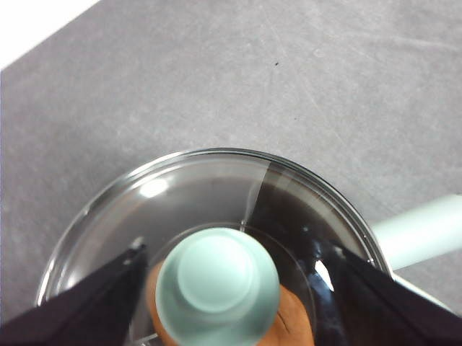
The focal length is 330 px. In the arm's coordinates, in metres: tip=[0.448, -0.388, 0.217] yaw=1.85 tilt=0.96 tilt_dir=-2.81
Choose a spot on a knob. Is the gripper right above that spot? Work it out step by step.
Knob: pixel (216, 285)
Where the gripper would land: (239, 251)
Offset right in the picture ≈ -0.007 m
Offset up in the picture ≈ -0.015 m
Picture right, in the arm's axes = (cos(yaw), sin(yaw)) = (cos(1.85), sin(1.85)) = (-0.276, 0.961)
Picture up, in the arm's axes = (-sin(yaw), cos(yaw)) = (-0.961, -0.276)
Move = offset right × picture right + offset up × picture up = -0.007 × (-0.276, 0.961) + (-0.015) × (-0.961, -0.276) = (0.016, -0.003) m
Target = tip + move = (0.448, -0.388) + (0.016, -0.003) = (0.464, -0.391) m
Length of the move = √(0.016² + (-0.003)²) = 0.016 m
Lined up (within 0.02 m)? 0.016 < 0.02, so yes
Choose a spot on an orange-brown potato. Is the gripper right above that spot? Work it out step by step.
Orange-brown potato: pixel (291, 322)
Where the gripper would land: (239, 251)
Offset right in the picture ≈ 0.020 m
Offset up in the picture ≈ -0.017 m
Picture right, in the arm's axes = (cos(yaw), sin(yaw)) = (cos(1.85), sin(1.85)) = (-0.276, 0.961)
Picture up, in the arm's axes = (-sin(yaw), cos(yaw)) = (-0.961, -0.276)
Move = offset right × picture right + offset up × picture up = 0.020 × (-0.276, 0.961) + (-0.017) × (-0.961, -0.276) = (0.011, 0.024) m
Target = tip + move = (0.448, -0.388) + (0.011, 0.024) = (0.459, -0.364) m
Length of the move = √(0.011² + 0.024²) = 0.026 m
Lined up (within 0.02 m)? 0.026 ≥ 0.02, so no
